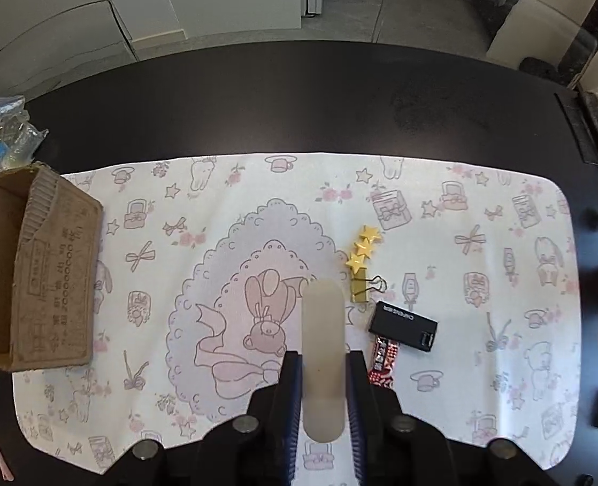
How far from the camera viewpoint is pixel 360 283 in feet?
1.056

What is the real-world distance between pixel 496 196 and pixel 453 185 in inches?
2.40

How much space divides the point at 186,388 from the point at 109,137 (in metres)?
0.353

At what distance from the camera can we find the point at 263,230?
350 millimetres

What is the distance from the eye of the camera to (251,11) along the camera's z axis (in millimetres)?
1281

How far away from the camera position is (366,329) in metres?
0.318

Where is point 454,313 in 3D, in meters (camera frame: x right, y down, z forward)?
(0.166, 0.073, 0.318)

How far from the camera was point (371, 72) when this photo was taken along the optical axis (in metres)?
0.405

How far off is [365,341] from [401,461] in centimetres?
26.1

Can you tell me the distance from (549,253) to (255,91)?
435 millimetres

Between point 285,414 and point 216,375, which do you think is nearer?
point 285,414

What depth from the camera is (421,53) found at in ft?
1.365

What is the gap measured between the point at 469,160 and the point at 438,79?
137 mm

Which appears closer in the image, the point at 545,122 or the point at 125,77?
the point at 545,122

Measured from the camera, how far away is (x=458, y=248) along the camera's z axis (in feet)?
1.102

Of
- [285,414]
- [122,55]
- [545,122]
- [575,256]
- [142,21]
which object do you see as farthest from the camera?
[122,55]

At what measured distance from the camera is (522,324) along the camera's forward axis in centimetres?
30.9

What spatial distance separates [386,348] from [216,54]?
1.515ft

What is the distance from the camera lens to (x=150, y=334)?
1.068ft

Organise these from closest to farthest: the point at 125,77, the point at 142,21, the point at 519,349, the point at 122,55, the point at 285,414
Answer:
the point at 285,414, the point at 519,349, the point at 125,77, the point at 142,21, the point at 122,55

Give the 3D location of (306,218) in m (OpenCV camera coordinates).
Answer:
(0.008, -0.026, 0.351)

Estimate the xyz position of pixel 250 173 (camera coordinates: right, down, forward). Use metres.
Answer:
(-0.056, -0.080, 0.368)

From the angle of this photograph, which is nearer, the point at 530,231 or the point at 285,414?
the point at 285,414
